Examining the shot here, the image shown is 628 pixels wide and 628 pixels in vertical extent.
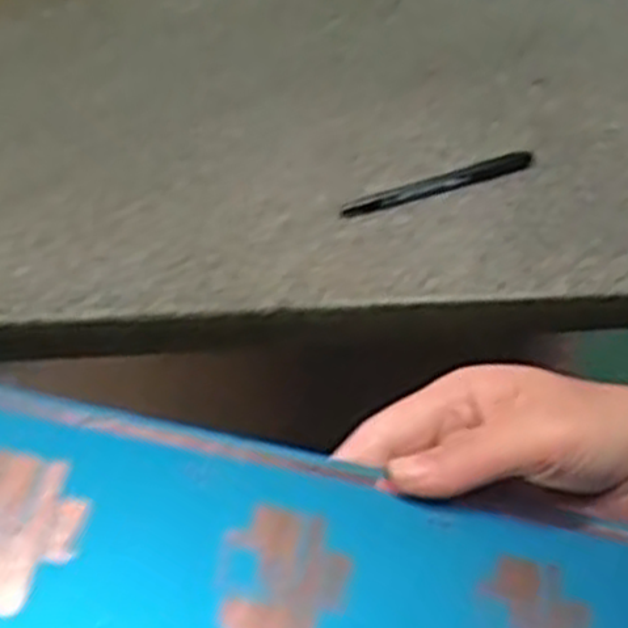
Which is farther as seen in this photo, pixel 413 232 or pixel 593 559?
pixel 413 232

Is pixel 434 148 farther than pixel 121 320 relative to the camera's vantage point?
Yes

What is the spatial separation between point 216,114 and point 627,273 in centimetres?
30.4

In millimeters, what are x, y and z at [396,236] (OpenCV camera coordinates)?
(52, -48, 627)

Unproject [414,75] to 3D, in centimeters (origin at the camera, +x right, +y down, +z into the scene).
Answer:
(7.5, -17.8, 74.7)

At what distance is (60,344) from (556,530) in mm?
346

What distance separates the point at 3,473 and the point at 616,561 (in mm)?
218

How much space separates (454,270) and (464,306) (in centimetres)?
2.3

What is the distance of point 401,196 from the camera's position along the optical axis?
648mm

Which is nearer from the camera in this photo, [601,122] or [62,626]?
[62,626]

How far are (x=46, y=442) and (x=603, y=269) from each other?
382mm

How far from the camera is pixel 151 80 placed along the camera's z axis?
2.457ft

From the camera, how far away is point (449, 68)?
756 mm

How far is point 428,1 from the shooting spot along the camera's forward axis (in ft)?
2.609

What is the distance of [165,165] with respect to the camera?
680mm

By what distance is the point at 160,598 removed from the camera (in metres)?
0.314

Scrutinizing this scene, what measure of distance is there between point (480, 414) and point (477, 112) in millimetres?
388

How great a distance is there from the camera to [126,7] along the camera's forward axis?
2.646 feet

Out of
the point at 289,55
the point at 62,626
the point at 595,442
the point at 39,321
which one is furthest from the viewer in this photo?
the point at 289,55

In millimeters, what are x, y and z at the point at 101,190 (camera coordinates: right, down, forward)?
(-137, -80, 669)

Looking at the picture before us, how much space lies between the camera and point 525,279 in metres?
0.598

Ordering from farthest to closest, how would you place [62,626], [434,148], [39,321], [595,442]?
[434,148] > [39,321] > [595,442] > [62,626]

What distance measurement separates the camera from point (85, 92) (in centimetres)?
74.0
